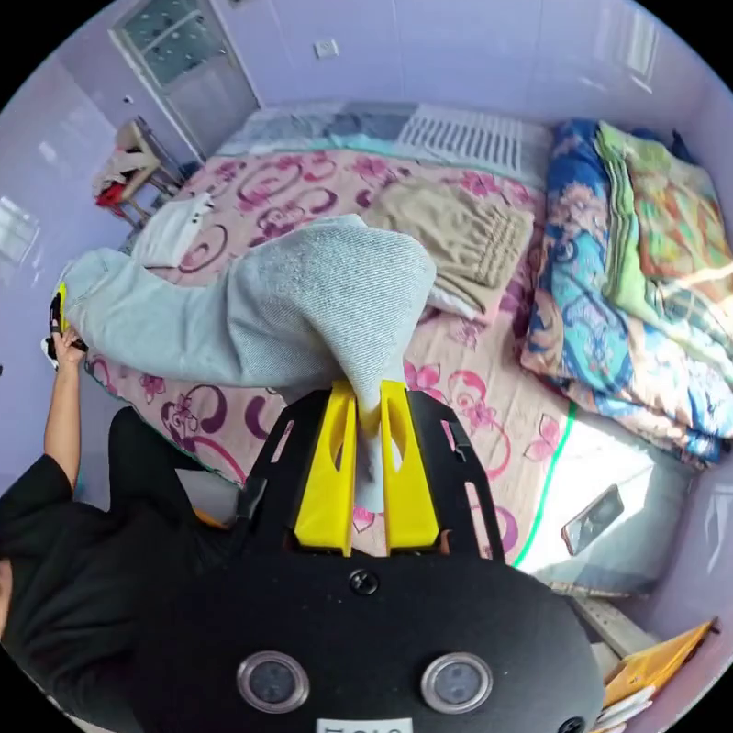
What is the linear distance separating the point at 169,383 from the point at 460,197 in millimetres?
885

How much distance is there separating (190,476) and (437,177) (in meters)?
1.139

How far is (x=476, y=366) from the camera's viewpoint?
1.699ft

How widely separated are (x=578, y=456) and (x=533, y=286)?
16.00 inches

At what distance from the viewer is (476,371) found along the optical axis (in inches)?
20.28

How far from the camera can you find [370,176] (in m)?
0.712

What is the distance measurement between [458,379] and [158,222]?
119.1cm

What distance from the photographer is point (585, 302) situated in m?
0.407

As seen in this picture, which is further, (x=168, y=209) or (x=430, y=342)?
(x=168, y=209)

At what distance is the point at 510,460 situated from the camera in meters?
0.459

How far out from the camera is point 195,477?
0.566 metres

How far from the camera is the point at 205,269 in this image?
0.689m

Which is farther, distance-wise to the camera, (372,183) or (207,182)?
(207,182)

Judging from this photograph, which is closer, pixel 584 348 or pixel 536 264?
pixel 584 348

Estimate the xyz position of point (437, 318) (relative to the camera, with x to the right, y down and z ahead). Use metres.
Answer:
(0.156, -0.106, 0.558)

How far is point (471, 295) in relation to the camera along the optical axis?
1.624 feet

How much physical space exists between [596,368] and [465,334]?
28.0 cm

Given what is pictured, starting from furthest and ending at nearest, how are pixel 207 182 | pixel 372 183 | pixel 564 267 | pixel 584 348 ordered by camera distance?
pixel 207 182 → pixel 372 183 → pixel 564 267 → pixel 584 348

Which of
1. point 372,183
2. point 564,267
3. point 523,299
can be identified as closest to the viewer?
point 564,267

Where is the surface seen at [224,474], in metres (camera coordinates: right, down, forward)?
(-0.341, 0.253, 0.532)

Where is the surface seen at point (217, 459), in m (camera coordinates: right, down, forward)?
(-0.356, 0.216, 0.536)

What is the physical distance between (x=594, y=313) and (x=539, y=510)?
16.34 inches

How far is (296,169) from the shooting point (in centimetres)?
76.9
